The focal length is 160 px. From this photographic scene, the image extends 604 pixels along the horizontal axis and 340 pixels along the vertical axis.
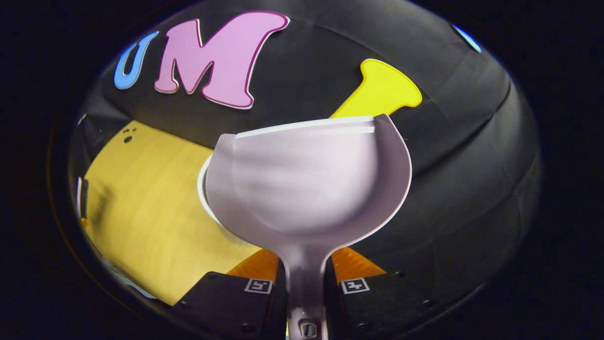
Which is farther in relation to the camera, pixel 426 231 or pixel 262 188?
pixel 426 231

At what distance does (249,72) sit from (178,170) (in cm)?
39.3

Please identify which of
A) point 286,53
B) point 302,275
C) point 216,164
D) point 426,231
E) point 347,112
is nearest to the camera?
point 302,275

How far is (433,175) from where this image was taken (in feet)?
1.411

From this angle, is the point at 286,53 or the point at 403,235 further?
the point at 403,235

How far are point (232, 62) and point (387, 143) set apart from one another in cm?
35.1

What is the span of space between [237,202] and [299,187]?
71 mm

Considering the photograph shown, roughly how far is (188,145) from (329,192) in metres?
0.565

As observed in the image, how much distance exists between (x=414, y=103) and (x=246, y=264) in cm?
45.6

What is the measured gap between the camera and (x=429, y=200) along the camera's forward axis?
456 millimetres

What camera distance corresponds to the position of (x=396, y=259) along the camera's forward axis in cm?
52.5

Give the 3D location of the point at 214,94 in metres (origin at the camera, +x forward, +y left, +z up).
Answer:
(0.318, 0.225, 0.220)

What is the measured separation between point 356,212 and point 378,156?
7.2 centimetres

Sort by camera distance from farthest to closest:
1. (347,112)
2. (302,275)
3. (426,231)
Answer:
1. (426,231)
2. (347,112)
3. (302,275)

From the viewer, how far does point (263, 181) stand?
0.174 metres

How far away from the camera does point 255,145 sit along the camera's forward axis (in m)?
0.182

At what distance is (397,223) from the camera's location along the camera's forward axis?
0.525 m

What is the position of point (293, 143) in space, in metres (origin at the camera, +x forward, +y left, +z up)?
(0.177, 0.009, 0.034)

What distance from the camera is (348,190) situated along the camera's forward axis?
0.155 m

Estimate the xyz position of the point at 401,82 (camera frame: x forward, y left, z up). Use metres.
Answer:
(0.252, -0.221, 0.223)

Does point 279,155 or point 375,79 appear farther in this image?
point 375,79

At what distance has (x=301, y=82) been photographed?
0.294 meters

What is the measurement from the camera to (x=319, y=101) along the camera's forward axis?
33.2 cm
